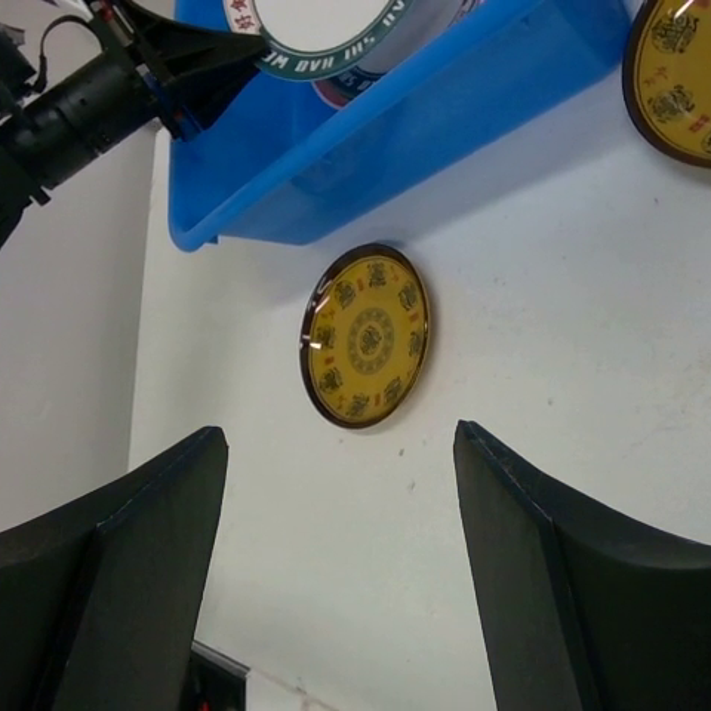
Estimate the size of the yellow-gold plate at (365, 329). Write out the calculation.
Physical size ≈ 14.9 cm
Edges: (364, 246), (364, 427)
Apparent size = 427 − 246 = 181 px
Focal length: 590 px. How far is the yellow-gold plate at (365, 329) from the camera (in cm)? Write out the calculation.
Distance = focal length × physical size / apparent size = 590 × 14.9 / 181 = 48.6 cm
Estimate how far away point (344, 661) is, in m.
0.465
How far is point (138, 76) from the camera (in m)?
0.407
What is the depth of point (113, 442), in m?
0.896
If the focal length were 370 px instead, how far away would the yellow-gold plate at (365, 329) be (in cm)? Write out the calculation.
Distance = focal length × physical size / apparent size = 370 × 14.9 / 181 = 30.5 cm
